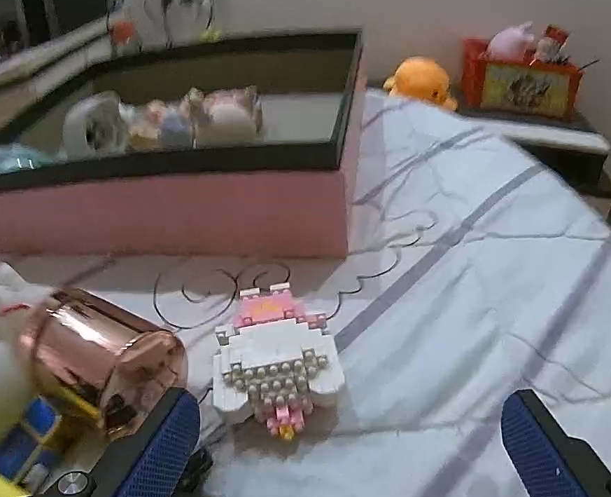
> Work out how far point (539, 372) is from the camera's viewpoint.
13.8 centimeters
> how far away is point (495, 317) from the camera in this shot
16.1 centimeters
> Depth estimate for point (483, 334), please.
15.6 centimeters
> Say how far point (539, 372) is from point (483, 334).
2.7 centimeters
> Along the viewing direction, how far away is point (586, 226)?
20.1 centimeters
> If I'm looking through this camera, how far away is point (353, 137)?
22.5 centimeters
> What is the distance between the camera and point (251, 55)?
36.0 centimeters
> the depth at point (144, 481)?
7.7 centimeters
